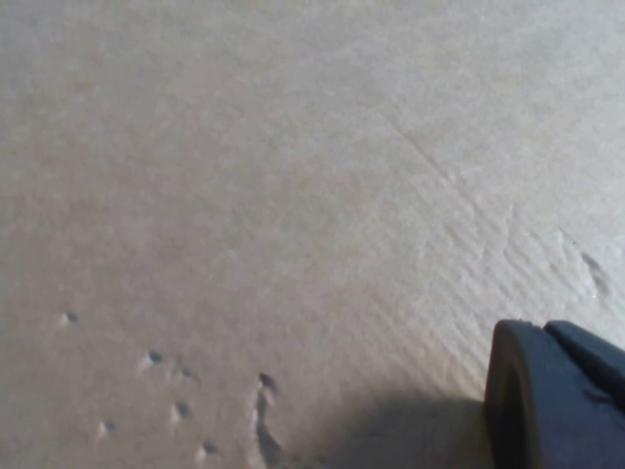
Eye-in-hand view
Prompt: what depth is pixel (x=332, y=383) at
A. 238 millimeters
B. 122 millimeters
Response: B. 122 millimeters

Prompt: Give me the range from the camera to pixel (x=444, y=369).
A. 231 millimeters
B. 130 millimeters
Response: B. 130 millimeters

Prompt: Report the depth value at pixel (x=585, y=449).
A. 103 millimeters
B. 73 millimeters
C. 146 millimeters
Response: B. 73 millimeters

